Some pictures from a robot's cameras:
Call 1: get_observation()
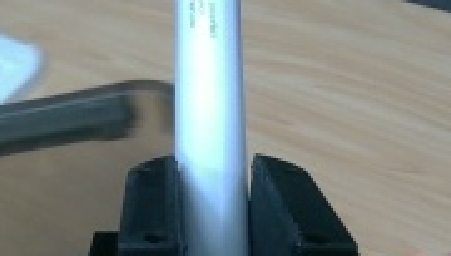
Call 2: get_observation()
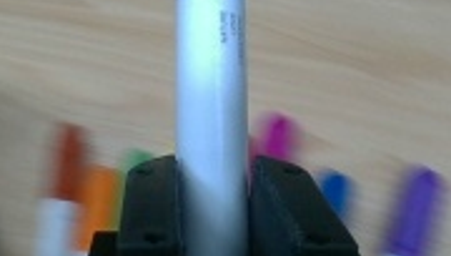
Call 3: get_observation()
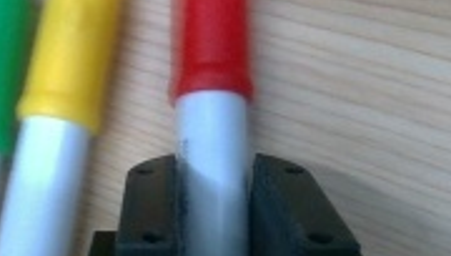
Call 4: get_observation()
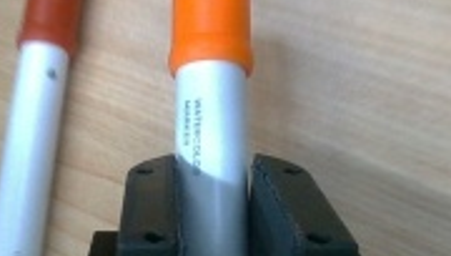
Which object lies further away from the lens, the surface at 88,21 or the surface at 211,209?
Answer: The surface at 88,21
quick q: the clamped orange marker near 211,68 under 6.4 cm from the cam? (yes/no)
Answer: No
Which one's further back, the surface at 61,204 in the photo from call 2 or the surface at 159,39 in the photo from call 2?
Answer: The surface at 159,39 in the photo from call 2
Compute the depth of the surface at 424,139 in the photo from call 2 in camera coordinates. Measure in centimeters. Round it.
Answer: 27 cm
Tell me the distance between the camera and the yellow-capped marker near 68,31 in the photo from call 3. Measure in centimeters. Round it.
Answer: 11 cm
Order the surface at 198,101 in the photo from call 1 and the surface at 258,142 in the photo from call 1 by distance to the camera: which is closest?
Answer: The surface at 198,101 in the photo from call 1
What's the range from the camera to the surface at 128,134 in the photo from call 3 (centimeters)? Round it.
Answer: 12 cm
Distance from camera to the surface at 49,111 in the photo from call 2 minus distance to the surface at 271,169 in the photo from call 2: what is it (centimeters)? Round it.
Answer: 20 cm
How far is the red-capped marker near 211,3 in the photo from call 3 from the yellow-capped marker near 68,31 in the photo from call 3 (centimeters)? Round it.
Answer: 3 cm
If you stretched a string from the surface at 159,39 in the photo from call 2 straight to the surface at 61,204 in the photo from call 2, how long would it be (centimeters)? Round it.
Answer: 12 cm
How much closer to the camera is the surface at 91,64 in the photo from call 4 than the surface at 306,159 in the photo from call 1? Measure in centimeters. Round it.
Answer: 23 cm
